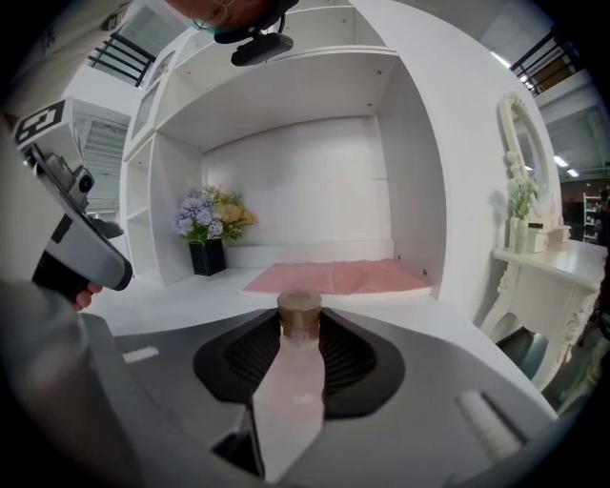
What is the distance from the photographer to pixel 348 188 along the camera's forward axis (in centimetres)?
42.6

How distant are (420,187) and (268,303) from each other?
38.7cm

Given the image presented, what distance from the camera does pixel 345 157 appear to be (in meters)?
0.41

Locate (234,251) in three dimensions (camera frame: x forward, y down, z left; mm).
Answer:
(506, 40, 260)

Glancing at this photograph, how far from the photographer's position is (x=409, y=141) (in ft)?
0.78

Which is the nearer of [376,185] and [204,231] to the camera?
[204,231]

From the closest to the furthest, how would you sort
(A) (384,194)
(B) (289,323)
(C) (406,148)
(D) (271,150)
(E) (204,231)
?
(B) (289,323)
(C) (406,148)
(E) (204,231)
(A) (384,194)
(D) (271,150)

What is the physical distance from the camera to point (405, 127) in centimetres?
23.3

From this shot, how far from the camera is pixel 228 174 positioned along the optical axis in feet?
1.60

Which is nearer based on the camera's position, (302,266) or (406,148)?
(406,148)

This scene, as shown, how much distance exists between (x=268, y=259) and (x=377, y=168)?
0.47 metres

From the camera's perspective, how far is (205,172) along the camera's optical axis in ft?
1.62

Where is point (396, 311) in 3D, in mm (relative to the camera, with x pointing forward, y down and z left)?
(197, 115, -148)

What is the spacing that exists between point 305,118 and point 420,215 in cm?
45.1

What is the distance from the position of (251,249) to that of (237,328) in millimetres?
458

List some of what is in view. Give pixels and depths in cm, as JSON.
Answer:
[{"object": "small container", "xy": [299, 315], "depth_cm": 9.5}]

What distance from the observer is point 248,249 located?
0.49 m

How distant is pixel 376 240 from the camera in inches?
16.56
